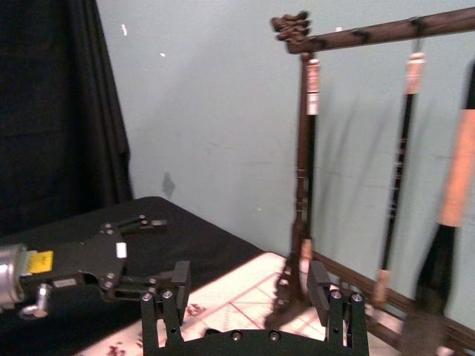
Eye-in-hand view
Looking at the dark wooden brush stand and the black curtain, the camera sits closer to the dark wooden brush stand.
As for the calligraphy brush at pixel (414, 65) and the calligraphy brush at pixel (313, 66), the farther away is the calligraphy brush at pixel (313, 66).
